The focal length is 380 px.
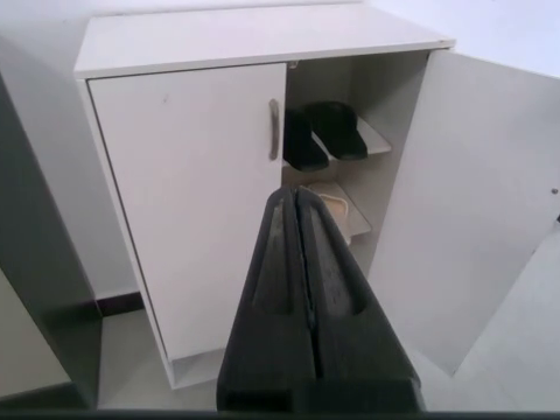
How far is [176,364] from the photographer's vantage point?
0.95 m

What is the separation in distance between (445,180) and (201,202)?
389mm

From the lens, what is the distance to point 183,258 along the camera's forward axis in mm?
651

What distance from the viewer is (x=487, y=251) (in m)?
0.63

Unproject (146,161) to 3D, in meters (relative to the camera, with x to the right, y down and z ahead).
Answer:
(-0.180, -0.065, 0.517)

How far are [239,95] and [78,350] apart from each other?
2.219ft

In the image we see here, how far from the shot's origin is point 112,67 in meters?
0.43

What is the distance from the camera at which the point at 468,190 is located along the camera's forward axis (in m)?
0.61

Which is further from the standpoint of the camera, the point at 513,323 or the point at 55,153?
the point at 513,323

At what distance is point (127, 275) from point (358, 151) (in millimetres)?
684

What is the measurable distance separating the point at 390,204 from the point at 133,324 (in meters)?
0.75

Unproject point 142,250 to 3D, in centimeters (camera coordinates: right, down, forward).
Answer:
(-21.8, 6.4, 61.0)

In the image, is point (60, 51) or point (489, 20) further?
point (489, 20)

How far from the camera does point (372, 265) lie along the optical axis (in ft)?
2.82

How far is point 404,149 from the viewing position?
2.211ft

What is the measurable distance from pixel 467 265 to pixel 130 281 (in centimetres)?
80.5

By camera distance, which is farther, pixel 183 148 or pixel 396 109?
pixel 396 109

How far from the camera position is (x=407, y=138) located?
661mm

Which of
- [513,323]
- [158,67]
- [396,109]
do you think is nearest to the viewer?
[158,67]

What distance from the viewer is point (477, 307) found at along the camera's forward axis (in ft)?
2.27

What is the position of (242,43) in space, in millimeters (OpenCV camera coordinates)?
(-51, -219, 515)

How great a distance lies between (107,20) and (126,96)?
10.31 inches

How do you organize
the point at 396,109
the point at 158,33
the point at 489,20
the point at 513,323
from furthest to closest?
the point at 513,323 → the point at 489,20 → the point at 396,109 → the point at 158,33
